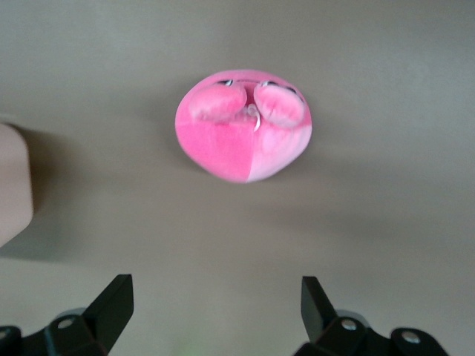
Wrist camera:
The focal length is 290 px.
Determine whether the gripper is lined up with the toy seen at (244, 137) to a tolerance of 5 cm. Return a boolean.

false

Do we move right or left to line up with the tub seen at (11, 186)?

left

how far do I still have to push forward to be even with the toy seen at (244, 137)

17.1 cm

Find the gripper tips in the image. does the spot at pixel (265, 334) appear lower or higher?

lower

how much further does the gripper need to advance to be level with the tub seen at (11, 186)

26.9 cm

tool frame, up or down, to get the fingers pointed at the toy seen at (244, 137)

up

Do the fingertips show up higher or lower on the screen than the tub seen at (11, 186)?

lower

